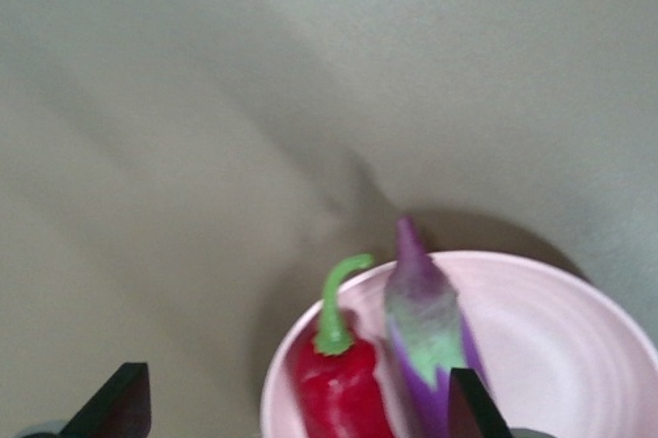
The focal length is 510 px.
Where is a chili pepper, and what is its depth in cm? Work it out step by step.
Pixel: (341, 399)
Edges: (299, 400), (378, 386)
Apparent size = sqrt((378 - 299)^2 + (400 - 386)^2) = 80 px
Real size: about 3.8 cm
Depth = focal length * real size / apparent size = 510 * 3.8 / 80 = 24.2 cm
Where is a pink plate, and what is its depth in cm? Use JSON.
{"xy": [577, 373], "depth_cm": 25.4}
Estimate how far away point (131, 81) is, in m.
0.256
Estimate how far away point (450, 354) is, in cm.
20.9
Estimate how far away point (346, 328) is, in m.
0.243
